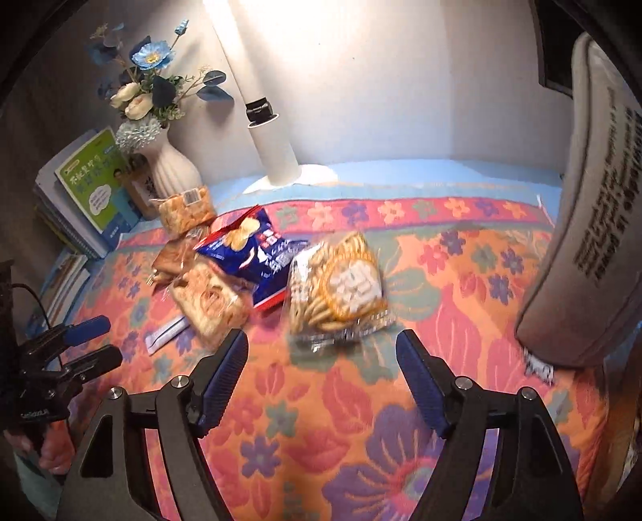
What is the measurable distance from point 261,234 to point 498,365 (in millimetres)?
223

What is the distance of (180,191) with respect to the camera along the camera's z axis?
1.264ft

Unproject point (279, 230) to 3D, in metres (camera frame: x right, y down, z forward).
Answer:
(-0.044, -0.041, 0.268)

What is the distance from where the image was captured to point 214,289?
0.20 metres

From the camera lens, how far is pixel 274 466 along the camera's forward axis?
0.13 meters

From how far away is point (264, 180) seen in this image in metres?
0.37

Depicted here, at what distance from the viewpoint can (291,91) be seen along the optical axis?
0.30 m

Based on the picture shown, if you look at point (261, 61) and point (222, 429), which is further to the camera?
point (261, 61)

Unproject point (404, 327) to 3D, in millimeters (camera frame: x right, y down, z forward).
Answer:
(63, 44, 171)

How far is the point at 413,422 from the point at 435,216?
0.19 metres

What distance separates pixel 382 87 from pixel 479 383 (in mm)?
359

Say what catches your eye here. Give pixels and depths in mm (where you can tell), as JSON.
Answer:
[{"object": "cracker pack", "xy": [337, 287], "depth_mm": 168}, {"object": "grey pencil case", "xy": [593, 209]}]

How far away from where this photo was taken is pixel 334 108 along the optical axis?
31.1cm

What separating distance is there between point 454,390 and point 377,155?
1.205 ft

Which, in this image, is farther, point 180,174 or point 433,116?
point 180,174

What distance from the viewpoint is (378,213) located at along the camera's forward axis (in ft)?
0.81

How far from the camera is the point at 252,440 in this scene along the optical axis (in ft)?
0.47

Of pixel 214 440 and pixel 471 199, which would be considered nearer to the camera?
pixel 214 440
